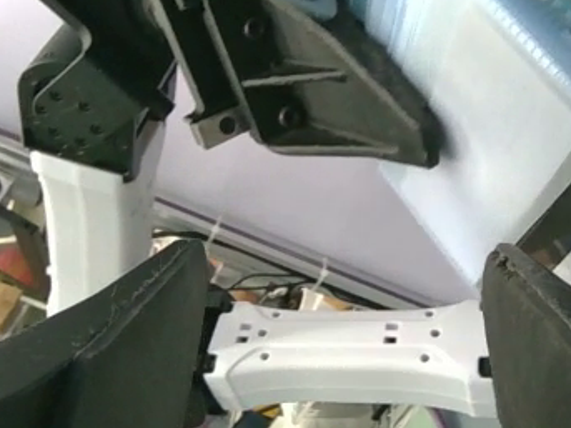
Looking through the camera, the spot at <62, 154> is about 36.8 cm away.
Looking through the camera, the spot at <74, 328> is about 10.0 cm away.
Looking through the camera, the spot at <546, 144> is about 13.6 cm away.
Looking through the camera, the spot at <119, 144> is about 35.7 cm away.
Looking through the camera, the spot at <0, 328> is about 421.7 cm away.
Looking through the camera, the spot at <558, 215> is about 14.5 cm away.
